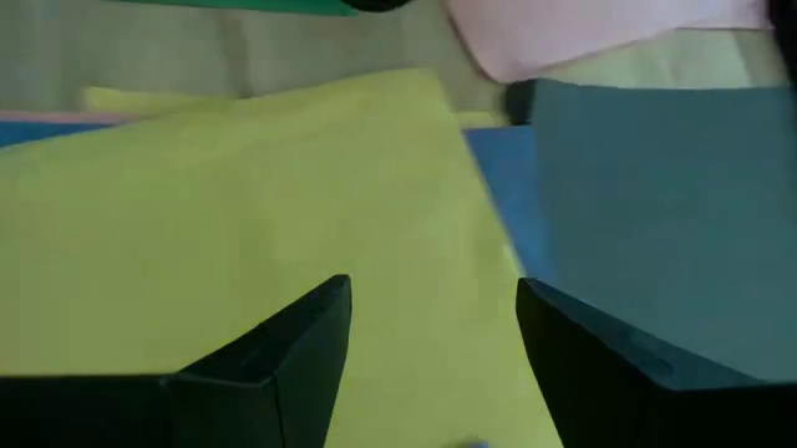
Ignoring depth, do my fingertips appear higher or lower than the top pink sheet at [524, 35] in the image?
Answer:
The fingertips are lower in the image.
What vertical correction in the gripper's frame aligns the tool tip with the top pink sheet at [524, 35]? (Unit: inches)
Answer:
The gripper should go 3.2 inches up.
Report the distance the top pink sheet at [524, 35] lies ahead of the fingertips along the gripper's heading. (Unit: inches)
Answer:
About 8.0 inches, forward only.
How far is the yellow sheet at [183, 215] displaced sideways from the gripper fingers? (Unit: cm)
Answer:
It comes to 10.9 centimetres left.
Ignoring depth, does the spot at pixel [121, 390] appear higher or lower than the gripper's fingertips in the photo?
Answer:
The spot at pixel [121, 390] is lower in the photo.
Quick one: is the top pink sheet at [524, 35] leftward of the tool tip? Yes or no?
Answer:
No.
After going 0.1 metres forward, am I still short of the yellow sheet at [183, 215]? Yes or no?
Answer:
No.
